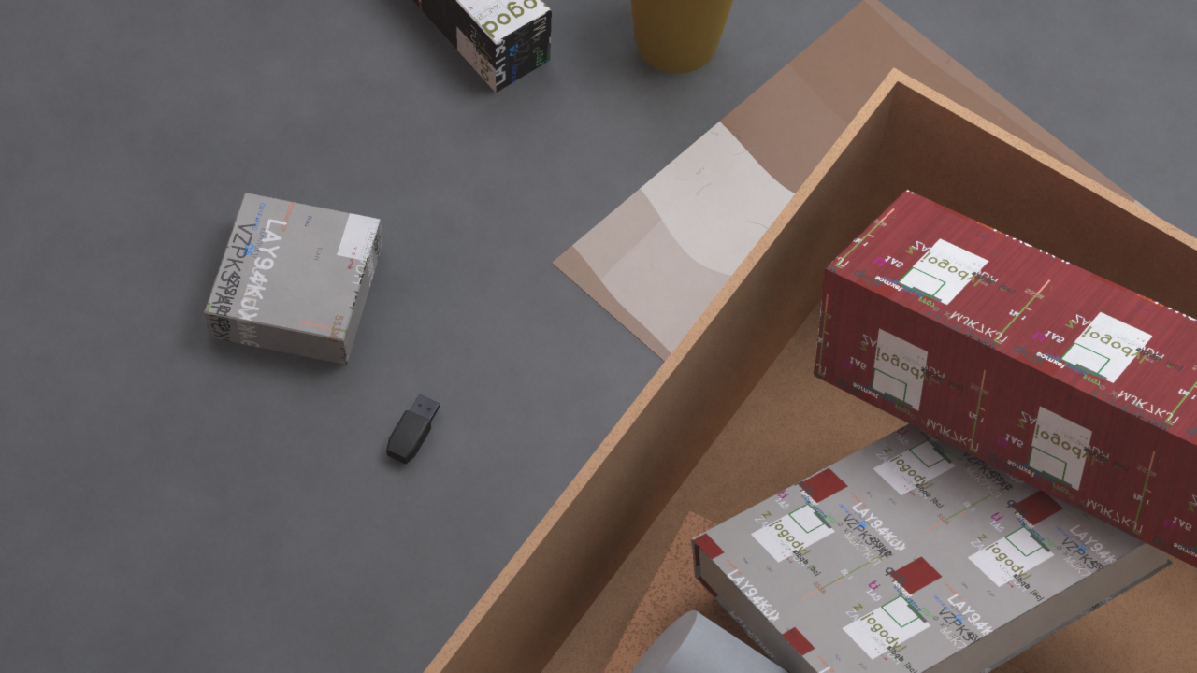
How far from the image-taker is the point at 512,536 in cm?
110.9

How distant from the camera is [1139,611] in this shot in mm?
1098

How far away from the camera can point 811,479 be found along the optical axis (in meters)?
1.002

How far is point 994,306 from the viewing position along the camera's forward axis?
0.966 m

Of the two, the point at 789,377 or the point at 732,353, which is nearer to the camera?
the point at 732,353

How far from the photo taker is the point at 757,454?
3.713 ft

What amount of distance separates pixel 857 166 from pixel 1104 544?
0.227 m

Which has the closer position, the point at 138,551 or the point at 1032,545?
the point at 1032,545

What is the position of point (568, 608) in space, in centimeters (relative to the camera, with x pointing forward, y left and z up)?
(104.4, 1.4, -12.9)

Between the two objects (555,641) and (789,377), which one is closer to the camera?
(555,641)

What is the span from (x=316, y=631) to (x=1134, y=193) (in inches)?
20.07

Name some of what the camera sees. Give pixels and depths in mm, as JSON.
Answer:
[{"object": "box", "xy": [294, 279], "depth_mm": 1144}]

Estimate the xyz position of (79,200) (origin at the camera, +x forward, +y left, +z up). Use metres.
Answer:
(1.194, 0.281, 0.074)

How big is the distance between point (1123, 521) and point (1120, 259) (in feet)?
0.483

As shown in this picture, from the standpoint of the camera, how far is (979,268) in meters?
0.984

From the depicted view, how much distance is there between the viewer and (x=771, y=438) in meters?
1.136

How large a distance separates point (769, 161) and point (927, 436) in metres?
0.257

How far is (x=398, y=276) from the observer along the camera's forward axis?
1.179 m
